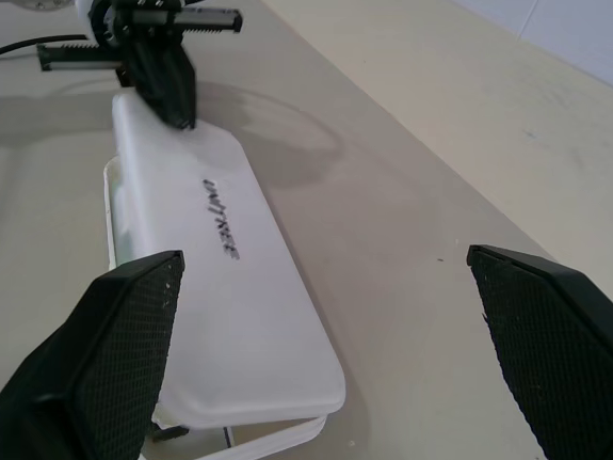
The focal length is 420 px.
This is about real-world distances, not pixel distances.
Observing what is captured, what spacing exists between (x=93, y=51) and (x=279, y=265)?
18.7 cm

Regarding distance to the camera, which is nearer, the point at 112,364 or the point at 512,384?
the point at 112,364

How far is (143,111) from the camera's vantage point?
265 mm

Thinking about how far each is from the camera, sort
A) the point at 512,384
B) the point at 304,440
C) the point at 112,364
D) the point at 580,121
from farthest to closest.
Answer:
the point at 580,121 > the point at 304,440 > the point at 512,384 > the point at 112,364

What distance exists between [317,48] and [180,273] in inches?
17.61

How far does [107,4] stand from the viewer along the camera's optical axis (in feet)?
0.81

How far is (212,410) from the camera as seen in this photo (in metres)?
0.15

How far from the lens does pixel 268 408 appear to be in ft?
0.52

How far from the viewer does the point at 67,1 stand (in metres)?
0.28

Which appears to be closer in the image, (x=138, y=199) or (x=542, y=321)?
(x=542, y=321)

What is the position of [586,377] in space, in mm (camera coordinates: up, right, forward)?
(-22, 42, 64)

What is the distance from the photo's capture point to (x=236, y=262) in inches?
8.21

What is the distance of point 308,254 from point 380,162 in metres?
0.13

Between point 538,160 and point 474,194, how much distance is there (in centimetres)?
11.5

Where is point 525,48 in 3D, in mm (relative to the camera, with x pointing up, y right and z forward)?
(271, 326, 632)

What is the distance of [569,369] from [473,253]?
0.04m

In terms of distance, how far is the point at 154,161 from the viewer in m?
0.23

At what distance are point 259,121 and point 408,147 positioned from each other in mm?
133

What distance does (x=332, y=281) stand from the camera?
24.0cm

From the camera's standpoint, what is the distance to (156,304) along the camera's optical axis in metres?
0.08

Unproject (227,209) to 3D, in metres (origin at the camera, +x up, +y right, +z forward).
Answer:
(0.011, -0.044, 0.234)

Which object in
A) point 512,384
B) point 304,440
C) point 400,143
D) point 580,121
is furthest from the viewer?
point 580,121

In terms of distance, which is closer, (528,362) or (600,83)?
(528,362)
